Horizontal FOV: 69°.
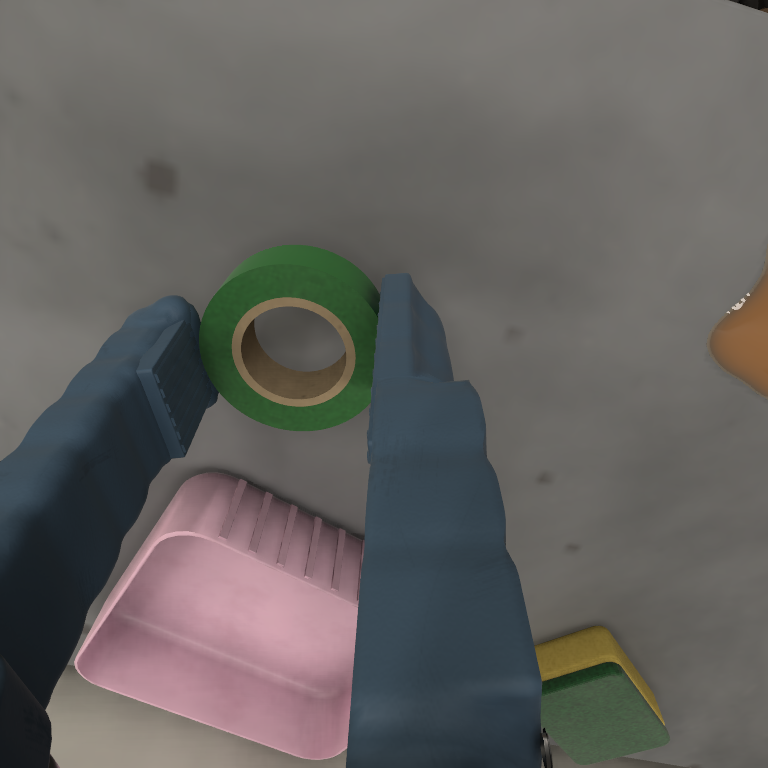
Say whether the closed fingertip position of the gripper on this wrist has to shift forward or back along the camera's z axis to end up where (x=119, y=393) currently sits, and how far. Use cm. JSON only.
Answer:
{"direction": "back", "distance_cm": 5.1}

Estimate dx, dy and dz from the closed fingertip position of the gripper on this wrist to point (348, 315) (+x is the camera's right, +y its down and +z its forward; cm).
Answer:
(-1.2, 0.0, -1.8)

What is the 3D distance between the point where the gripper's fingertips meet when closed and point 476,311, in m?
0.058

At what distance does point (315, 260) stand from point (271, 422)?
6.1 cm

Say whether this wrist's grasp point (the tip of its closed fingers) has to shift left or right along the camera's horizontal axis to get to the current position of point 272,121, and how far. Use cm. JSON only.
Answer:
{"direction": "left", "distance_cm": 4.0}

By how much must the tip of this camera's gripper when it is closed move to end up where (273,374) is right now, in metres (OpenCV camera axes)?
(-0.040, 0.018, 0.006)

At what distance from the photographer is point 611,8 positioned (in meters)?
0.178

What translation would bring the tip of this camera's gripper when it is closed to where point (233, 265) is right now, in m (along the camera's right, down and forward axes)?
(-0.062, -0.028, 0.035)

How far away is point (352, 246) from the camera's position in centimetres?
22.2

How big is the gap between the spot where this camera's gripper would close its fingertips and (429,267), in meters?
0.046

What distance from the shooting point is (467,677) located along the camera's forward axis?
6.3 cm

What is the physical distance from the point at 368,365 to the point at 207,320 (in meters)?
0.054

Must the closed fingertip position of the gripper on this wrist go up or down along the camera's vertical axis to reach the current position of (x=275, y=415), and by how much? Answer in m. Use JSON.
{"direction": "down", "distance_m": 0.032}

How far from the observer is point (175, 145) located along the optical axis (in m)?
0.204

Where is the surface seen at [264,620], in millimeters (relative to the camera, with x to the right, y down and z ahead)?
(-75, 149, 349)

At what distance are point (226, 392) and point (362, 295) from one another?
0.060 meters

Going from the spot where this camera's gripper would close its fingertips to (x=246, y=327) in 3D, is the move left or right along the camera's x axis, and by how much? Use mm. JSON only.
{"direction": "left", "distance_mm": 44}

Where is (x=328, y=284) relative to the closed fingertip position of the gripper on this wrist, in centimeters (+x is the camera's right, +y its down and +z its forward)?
(-1.7, -0.9, -2.3)

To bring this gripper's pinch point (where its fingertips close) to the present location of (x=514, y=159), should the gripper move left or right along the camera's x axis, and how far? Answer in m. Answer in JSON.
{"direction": "right", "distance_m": 0.047}

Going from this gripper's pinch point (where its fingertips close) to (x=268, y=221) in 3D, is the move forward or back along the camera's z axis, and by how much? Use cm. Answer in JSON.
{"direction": "forward", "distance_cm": 2.5}
